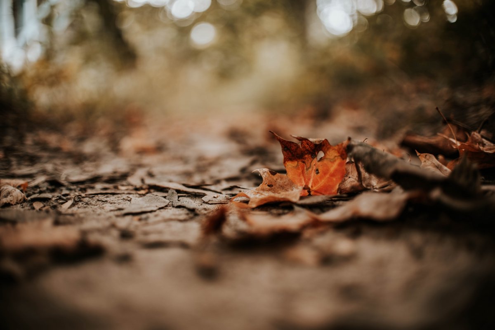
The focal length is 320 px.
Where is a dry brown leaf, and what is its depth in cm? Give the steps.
Location: (368, 207)
Edges: (315, 217), (410, 197)
Span in the image = √((410 − 315)² + (217 − 197)²) = 97 px
Real span ≈ 6.7 cm
Depth = focal length × real span ÷ span in the image = 320 × 6.7 ÷ 97 = 22.1 cm
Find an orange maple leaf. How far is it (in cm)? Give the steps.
Location: (312, 165)
Edges: (270, 132), (341, 179)
Span in the image = √((341 − 270)² + (179 − 132)²) = 85 px
Real span ≈ 7.8 cm
Depth = focal length × real span ÷ span in the image = 320 × 7.8 ÷ 85 = 29.4 cm
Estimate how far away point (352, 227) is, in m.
0.214
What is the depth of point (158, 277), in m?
0.181
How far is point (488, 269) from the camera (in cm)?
16.5
